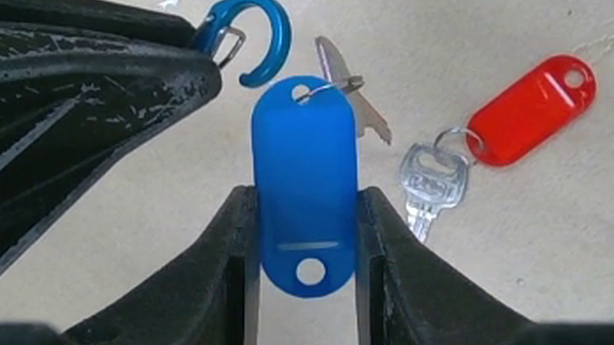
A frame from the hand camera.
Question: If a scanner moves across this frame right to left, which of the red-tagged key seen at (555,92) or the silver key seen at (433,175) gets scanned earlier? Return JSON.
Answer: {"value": "the red-tagged key"}

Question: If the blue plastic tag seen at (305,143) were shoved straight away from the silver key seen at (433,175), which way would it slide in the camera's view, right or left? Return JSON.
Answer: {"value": "left"}

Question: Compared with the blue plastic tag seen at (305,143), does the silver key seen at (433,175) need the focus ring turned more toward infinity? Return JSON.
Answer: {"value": "yes"}

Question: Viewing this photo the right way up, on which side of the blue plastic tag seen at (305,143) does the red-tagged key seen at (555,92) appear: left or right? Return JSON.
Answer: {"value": "right"}

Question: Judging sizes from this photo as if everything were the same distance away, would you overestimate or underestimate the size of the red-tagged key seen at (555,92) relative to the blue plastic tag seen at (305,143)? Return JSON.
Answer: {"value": "underestimate"}

